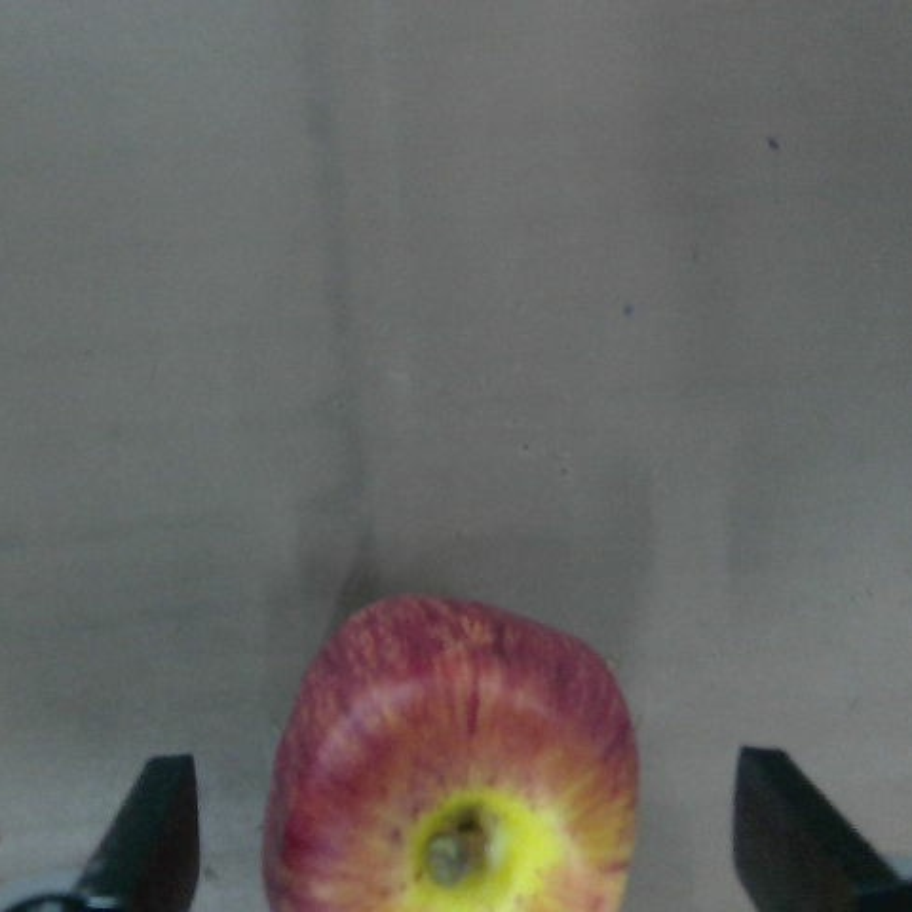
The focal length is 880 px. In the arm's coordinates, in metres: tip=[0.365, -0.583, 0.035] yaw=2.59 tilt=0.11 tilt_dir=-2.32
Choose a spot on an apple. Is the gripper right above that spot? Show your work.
Apple: at (456, 764)
Going straight down, the gripper lands at: (462, 780)
Offset right in the image ~ -0.003 m
Offset up in the image ~ 0.013 m
Image right, in the arm's axes = (cos(yaw), sin(yaw)) = (cos(2.59), sin(2.59)) = (-0.852, 0.524)
Image up, in the arm's axes = (-sin(yaw), cos(yaw)) = (-0.524, -0.852)
Move = offset right * image right + offset up * image up = -0.003 * (-0.852, 0.524) + 0.013 * (-0.524, -0.852) = (-0.004, -0.013) m
Target = tip + move = (0.365, -0.583) + (-0.004, -0.013) = (0.361, -0.596) m
Length of the move = sqrt((-0.004)**2 + (-0.013)**2) = 0.014 m
Lined up (within 0.02 m)? 0.014 < 0.02, so yes
